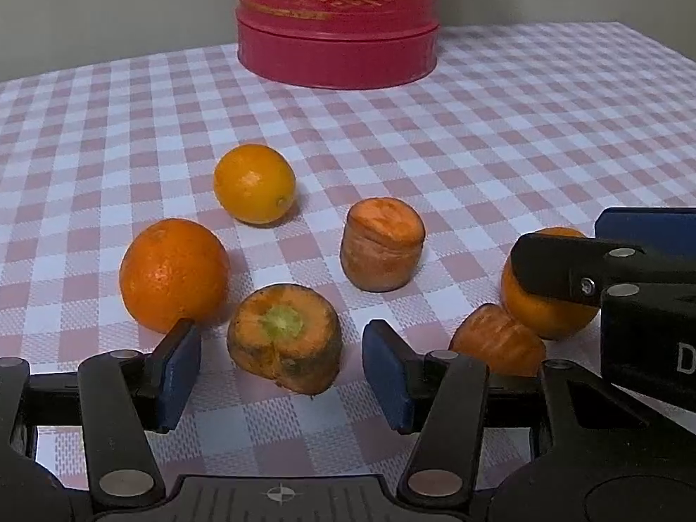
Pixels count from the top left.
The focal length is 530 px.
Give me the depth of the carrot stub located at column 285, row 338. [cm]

Roughly 15 centimeters

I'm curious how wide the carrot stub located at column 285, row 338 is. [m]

Roughly 0.03 meters

